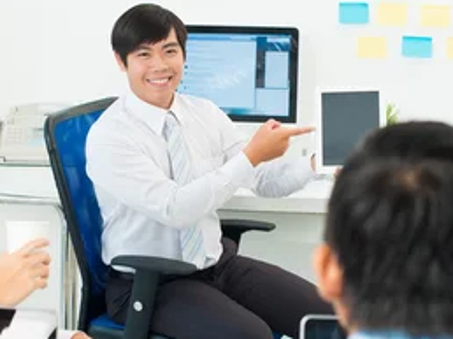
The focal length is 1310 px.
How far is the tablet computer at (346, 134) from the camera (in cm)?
353.5
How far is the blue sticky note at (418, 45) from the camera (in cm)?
436.7
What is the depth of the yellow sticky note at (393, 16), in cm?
437.5
